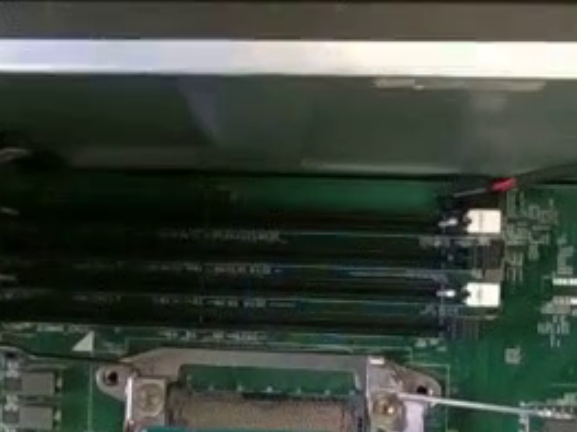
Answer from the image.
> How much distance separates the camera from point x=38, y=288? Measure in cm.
25.9 centimeters
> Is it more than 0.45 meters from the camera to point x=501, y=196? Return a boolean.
false
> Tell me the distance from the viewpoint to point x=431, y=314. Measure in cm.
26.1 centimeters
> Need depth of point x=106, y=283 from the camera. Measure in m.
0.261 meters
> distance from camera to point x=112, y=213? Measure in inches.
10.4 inches
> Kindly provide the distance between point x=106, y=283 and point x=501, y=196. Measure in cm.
12.1 centimeters
